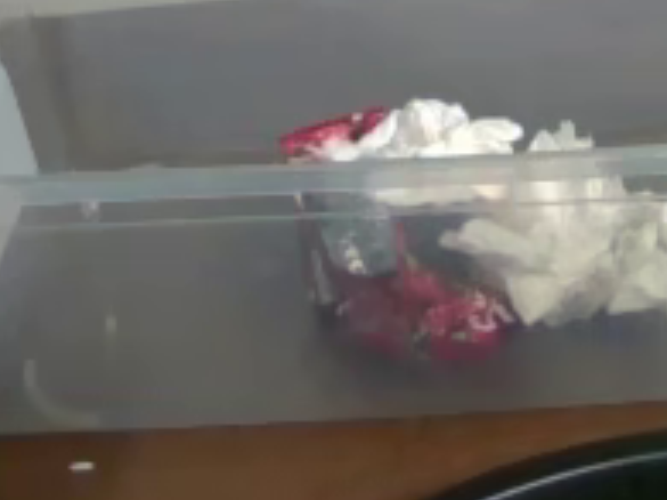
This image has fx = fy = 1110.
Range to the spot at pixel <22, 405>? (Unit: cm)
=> 34.1 cm
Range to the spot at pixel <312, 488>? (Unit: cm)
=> 32.8 cm
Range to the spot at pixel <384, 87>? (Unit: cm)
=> 46.1 cm
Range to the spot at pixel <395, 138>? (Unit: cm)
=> 37.4 cm
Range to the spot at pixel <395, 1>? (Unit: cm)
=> 43.8 cm
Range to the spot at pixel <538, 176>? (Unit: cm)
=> 28.1 cm
